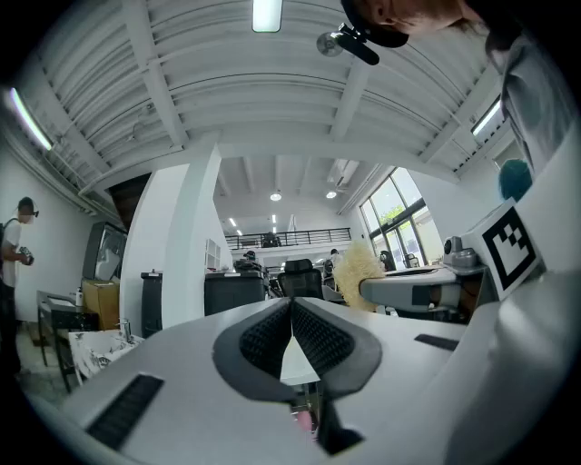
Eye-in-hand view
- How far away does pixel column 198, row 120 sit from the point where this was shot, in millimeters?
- 1159 millimeters
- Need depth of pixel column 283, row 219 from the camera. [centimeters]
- 738.7 centimeters
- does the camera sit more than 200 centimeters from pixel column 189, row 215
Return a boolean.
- false
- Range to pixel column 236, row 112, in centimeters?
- 119.9 centimeters
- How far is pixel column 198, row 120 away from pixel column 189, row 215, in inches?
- 49.6 inches
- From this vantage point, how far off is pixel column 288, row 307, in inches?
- 3.9 inches
